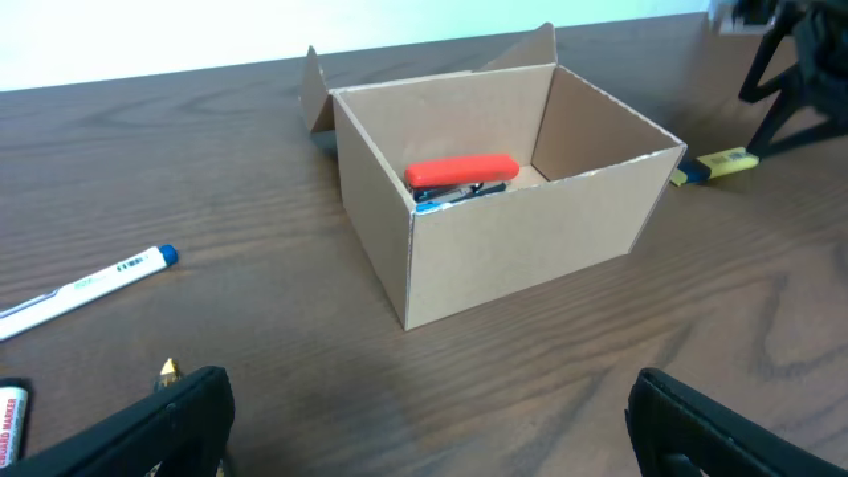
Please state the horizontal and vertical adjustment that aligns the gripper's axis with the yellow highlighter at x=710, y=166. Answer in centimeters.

27.4 right and 4.6 down

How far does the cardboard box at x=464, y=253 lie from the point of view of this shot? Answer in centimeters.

24.0

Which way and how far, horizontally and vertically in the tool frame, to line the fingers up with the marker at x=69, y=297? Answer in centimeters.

21.9 left and 7.5 down

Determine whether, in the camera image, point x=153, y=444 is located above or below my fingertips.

below

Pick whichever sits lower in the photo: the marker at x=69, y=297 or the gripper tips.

the gripper tips

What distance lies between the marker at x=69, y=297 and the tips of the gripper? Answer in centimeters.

27.5

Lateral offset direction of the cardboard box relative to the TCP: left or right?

right

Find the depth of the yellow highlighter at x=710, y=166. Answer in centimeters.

41.1

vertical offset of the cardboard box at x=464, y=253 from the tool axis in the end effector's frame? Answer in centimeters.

4.1 down

